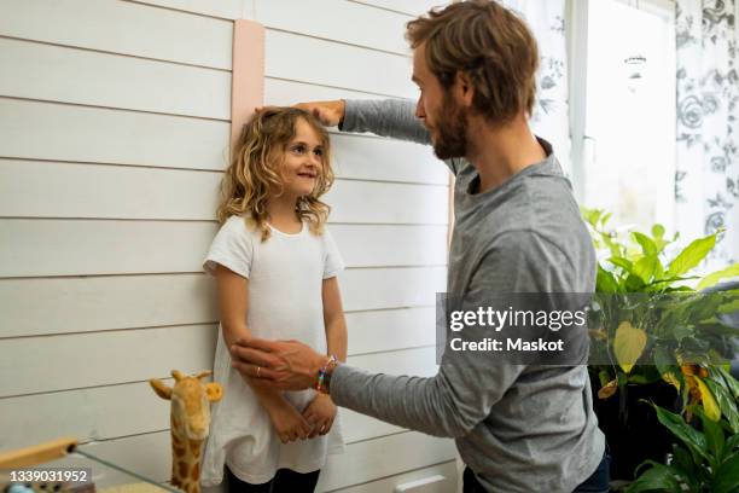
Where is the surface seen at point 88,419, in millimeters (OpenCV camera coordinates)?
(-597, 369, 1429)

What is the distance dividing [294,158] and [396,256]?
0.53m

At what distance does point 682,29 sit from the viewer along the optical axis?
304cm

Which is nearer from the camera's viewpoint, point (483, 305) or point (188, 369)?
point (483, 305)

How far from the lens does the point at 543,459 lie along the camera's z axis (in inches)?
47.8

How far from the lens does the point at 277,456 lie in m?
1.58

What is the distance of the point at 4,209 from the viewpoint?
1.32m

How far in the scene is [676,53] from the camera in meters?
3.05

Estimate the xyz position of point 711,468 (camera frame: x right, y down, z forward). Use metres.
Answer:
(0.94, 0.61, 1.84)

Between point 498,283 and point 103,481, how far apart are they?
2.28ft

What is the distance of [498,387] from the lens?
1158 millimetres

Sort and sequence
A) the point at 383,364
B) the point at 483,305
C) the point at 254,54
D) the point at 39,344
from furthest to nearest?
the point at 383,364 → the point at 254,54 → the point at 39,344 → the point at 483,305

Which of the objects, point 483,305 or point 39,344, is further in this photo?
point 39,344

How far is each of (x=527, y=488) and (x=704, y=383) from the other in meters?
1.01

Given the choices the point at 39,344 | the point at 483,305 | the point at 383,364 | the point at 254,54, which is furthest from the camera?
the point at 383,364

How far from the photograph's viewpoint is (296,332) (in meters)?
1.57

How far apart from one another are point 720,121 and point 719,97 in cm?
11

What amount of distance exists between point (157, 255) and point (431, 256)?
86 centimetres

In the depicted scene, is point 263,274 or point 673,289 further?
point 673,289

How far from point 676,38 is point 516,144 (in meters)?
2.25

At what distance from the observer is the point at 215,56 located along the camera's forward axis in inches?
61.8

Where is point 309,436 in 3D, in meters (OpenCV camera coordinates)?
(-0.14, 0.45, 1.58)

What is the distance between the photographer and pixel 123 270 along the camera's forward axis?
1.46m
